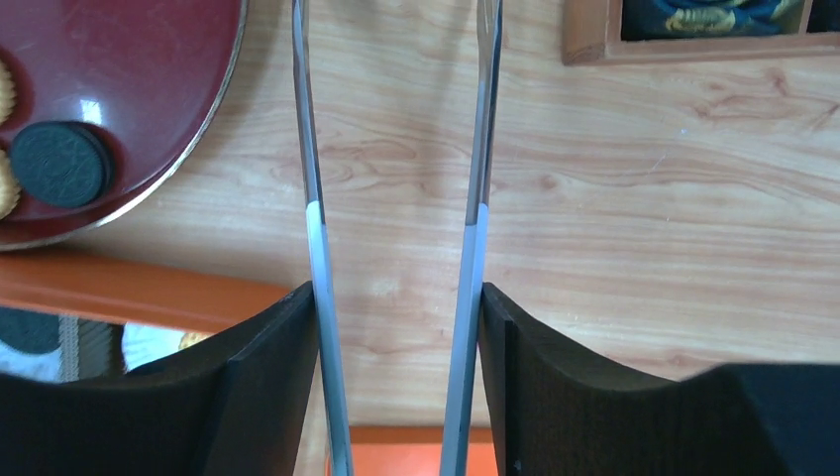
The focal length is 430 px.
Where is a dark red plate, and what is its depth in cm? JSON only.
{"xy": [121, 63], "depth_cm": 21.8}
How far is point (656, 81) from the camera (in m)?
0.24
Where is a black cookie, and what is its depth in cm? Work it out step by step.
Location: (62, 164)
Opposite edges: (60, 122), (60, 206)
Apparent span = 206 - 122 = 84 px
Physical span ≈ 4.4 cm
Depth = focal length · physical span / apparent span = 430 · 4.4 / 84 = 22.5 cm
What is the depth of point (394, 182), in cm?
24.7
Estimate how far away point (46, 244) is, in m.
0.25
